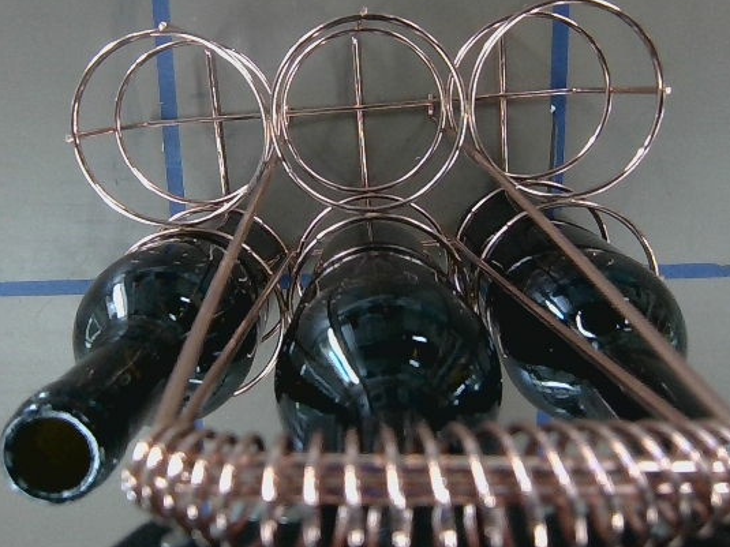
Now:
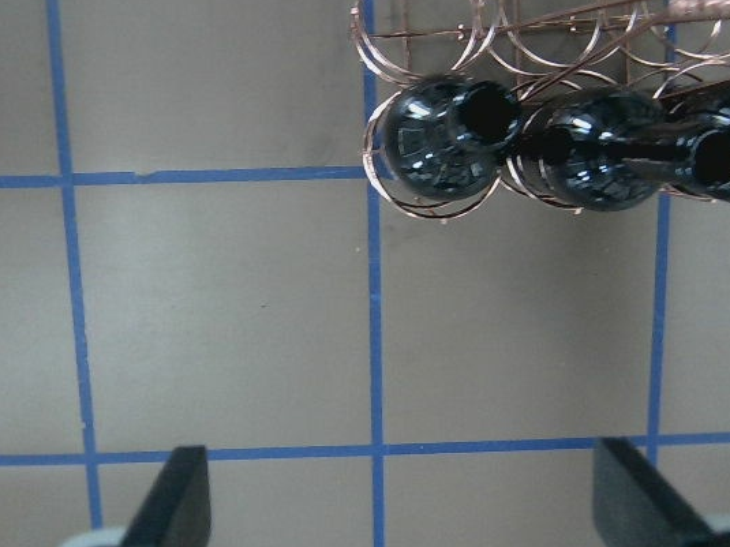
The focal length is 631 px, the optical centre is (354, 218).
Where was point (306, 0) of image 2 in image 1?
[87, 74]
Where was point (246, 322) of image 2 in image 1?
hidden
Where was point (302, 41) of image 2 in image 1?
[86, 125]
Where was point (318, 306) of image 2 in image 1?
hidden
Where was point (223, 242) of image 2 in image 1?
[6, 363]
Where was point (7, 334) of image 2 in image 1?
out of view
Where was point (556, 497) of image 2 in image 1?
out of view
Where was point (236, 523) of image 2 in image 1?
out of view
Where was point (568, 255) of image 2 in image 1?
hidden
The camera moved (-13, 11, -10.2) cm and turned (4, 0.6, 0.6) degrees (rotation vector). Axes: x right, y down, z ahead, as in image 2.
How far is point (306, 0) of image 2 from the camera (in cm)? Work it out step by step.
Match in image 1: (87, 74)
Lens distortion: small
Corrected for the turn = (87, 74) rotated by (-4, -0.6, -0.6) degrees = (82, 122)
Shift in x = 82 - 306 = -224 px
Pixels from centre = 82 - 354 = -272 px
Depth = (focal length · move right - pixels from centre · move ahead) / shift = (631 · (-13) - (-272) · (-10.2)) / (-224) = (-8203 - 2774.4) / (-224) = -10977.4 / (-224) = 49.0 cm
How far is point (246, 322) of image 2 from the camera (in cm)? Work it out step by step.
Match in image 1: hidden, so can't triangulate
Depth by eye ≈ 52.3 cm
